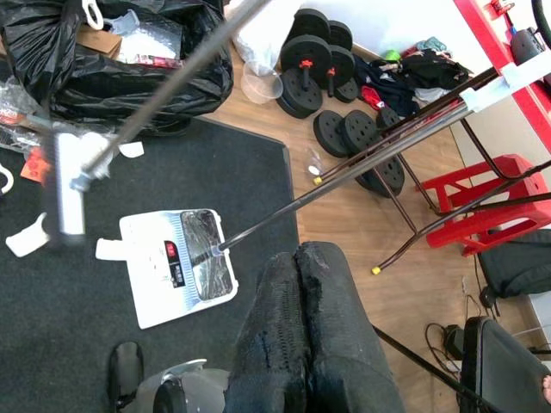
Query: how far away is the point at (465,206) from the camera in this shot
I need it in meters. Use a full sentence.
Result: The point at (465,206) is at a depth of 1.233m.
Query: how far away is the point at (531,46) from the camera in this shot
I need it in meters. Use a full sentence.
Result: The point at (531,46) is at a depth of 0.652m.
Query: how far away is the point at (227,300) from the camera in this shot
I need it in meters. Use a full sentence.
Result: The point at (227,300) is at a depth of 0.868m.
Query: how far away is the point at (41,269) from the camera in this shot
I need it in meters. Use a full sentence.
Result: The point at (41,269) is at a depth of 0.668m.
Query: how far away is the point at (133,86) from the camera in this shot
I need it in meters. Use a full sentence.
Result: The point at (133,86) is at a depth of 0.754m.
Query: how far away is the point at (315,15) from the camera in this shot
I need it in meters. Use a full sentence.
Result: The point at (315,15) is at a depth of 1.268m.
Query: What's the depth of the point at (167,252) in this frame, in meters? Use a full sentence.
Result: The distance from the camera to the point at (167,252) is 0.811m.
Query: How far do you reckon the point at (167,252) is from the point at (465,206), in meters? Use a full sentence.
Result: The vector from the point at (167,252) to the point at (465,206) has a length of 1.019m.
